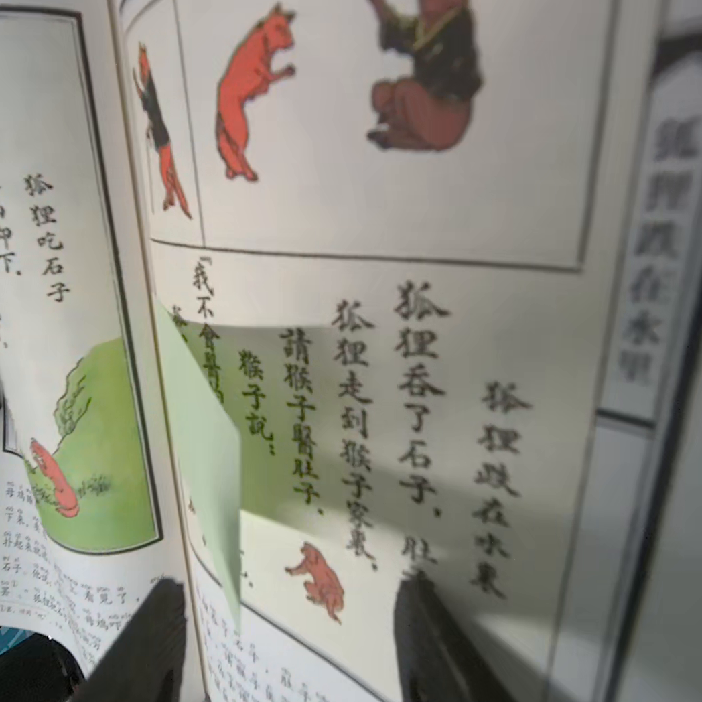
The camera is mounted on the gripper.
Query: How far ahead, along the approach direction, is the green sticky note from the gripper fingers, in m?
Result: 0.038 metres
Query: Q: lateral offset of the green sticky note from the end effector's fingertips. In m, please.
Result: 0.027 metres left
Query: Measure the gap from the fingertips to the book. In m, please.
Result: 0.078 metres
